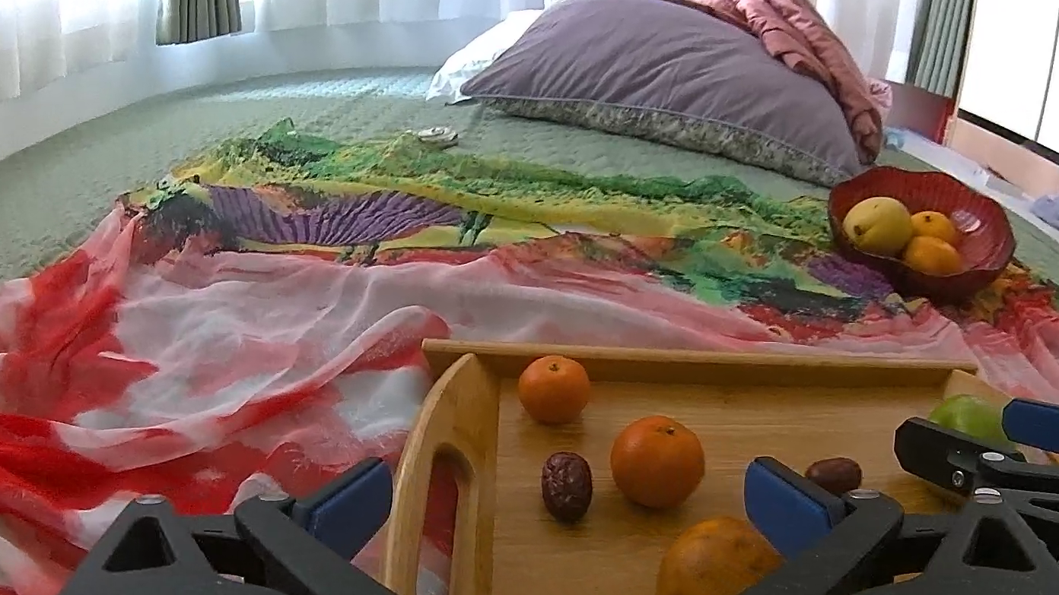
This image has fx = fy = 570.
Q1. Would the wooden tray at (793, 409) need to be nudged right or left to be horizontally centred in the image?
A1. left

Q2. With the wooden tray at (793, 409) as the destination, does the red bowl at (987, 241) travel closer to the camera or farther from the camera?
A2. closer

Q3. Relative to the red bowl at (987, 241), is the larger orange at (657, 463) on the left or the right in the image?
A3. left

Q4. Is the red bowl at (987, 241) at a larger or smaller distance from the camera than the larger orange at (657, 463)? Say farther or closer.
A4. farther

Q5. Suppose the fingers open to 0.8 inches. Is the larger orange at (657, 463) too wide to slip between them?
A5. yes

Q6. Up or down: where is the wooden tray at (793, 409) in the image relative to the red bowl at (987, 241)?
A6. down

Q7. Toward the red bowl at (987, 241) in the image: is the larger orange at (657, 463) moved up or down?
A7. up

